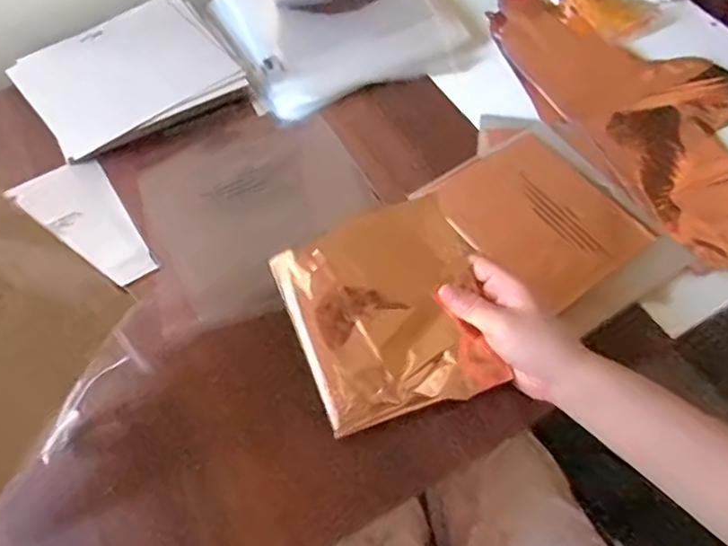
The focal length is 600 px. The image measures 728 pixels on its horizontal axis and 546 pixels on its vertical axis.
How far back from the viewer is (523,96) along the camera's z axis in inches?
25.64

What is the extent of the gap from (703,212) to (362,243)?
1.109 ft

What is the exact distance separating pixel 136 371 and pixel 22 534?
0.132 m

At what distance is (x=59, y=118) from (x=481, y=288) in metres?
0.453

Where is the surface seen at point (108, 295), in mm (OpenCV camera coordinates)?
(-191, 16, 439)

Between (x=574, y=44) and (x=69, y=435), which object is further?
(x=574, y=44)

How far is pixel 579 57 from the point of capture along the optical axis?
714mm

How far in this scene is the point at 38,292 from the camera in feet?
1.318

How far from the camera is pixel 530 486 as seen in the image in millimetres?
585

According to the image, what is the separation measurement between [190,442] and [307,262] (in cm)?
17.9

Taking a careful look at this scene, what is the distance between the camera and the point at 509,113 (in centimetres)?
64.2

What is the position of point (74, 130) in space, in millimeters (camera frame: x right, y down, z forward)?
(-295, -145, 589)

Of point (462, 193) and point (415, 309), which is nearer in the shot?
point (415, 309)

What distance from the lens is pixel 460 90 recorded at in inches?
26.27

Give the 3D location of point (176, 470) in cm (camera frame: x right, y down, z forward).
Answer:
(-15.2, 15.8, 48.3)

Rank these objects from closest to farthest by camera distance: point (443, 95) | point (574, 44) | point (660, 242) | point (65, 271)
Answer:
point (65, 271), point (660, 242), point (443, 95), point (574, 44)

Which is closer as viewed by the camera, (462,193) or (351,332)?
(351,332)

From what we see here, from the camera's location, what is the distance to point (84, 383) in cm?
45.1

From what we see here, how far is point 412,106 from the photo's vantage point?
2.121 feet

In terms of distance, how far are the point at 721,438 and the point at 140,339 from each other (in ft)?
1.428

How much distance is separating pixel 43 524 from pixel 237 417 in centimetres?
15.9

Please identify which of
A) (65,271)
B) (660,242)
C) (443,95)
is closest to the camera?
(65,271)

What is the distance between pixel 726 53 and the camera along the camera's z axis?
757 millimetres
